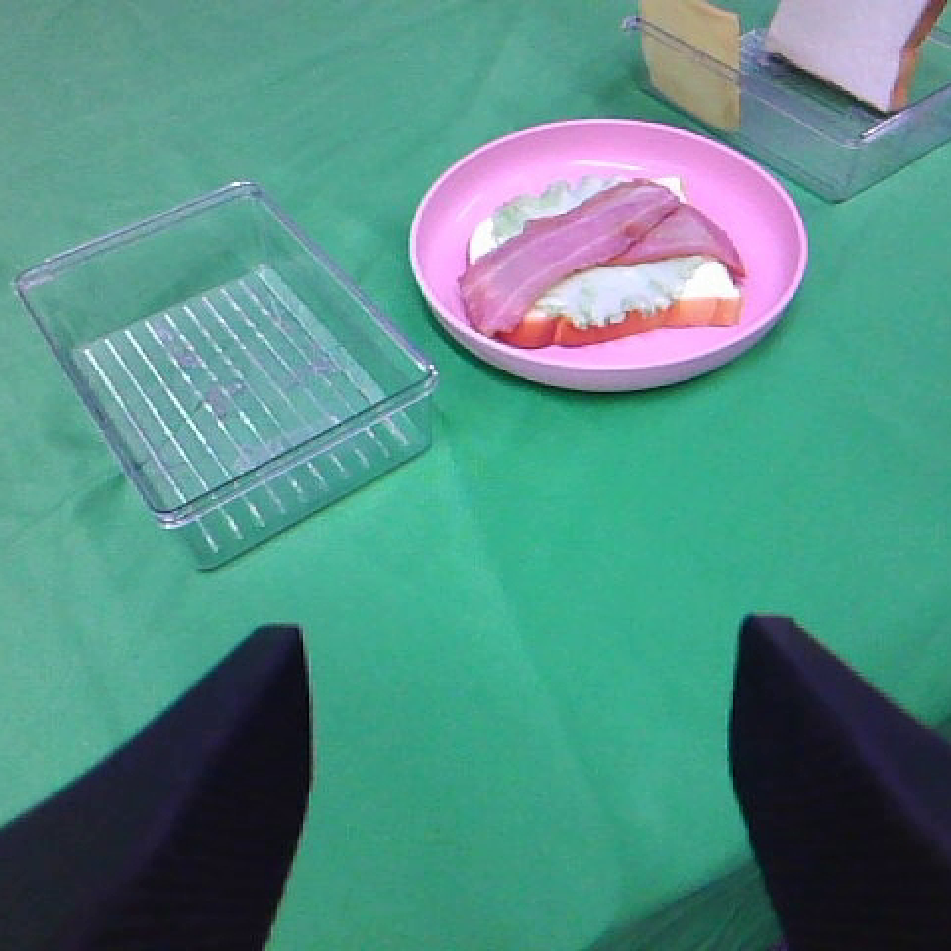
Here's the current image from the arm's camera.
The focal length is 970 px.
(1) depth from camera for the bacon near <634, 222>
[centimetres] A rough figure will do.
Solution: 52 cm or so.
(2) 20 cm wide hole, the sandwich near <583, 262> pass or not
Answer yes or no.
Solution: yes
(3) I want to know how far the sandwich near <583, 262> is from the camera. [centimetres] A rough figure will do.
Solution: Roughly 51 cm from the viewpoint.
